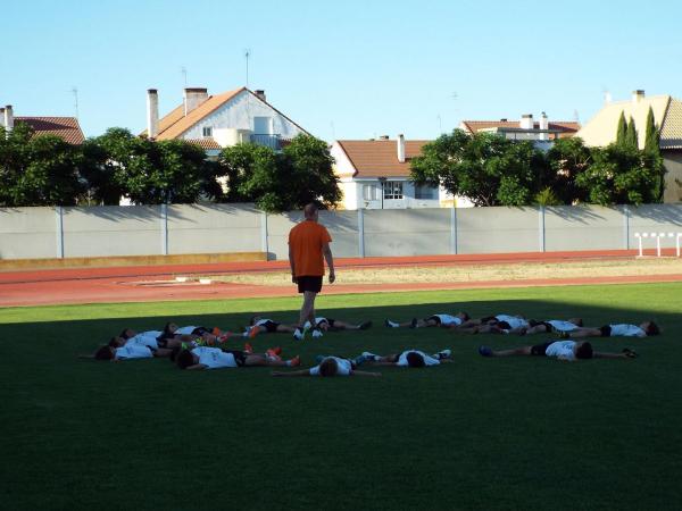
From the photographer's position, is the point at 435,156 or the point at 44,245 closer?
the point at 44,245

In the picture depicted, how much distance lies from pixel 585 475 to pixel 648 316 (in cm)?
1166

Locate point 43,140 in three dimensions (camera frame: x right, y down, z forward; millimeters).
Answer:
(-11693, -4539, 42031)

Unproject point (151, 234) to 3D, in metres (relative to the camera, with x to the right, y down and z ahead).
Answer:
(-7.56, -0.84, 42.66)

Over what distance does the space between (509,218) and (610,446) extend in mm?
40403

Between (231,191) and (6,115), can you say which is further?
(6,115)

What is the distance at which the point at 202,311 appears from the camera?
70.8 feet

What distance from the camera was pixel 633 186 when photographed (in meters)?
49.1

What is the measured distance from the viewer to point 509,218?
47.3m

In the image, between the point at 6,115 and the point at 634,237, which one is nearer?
the point at 634,237

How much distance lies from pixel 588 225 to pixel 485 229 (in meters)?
4.96

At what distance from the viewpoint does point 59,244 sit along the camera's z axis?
1625 inches

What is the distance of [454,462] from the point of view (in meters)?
7.02

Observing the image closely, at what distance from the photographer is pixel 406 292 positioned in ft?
85.5

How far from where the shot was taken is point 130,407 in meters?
9.51

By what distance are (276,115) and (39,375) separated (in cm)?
6576

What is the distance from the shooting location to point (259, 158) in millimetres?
44812

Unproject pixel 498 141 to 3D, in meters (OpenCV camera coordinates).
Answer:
(7.16, -5.20, 48.59)

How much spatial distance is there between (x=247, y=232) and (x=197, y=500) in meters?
38.1

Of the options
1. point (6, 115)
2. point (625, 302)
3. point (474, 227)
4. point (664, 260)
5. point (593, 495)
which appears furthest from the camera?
point (6, 115)

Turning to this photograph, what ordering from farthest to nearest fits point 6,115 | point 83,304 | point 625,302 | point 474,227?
point 6,115, point 474,227, point 83,304, point 625,302

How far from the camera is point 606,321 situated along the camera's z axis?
664 inches

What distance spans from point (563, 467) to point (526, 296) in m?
16.7
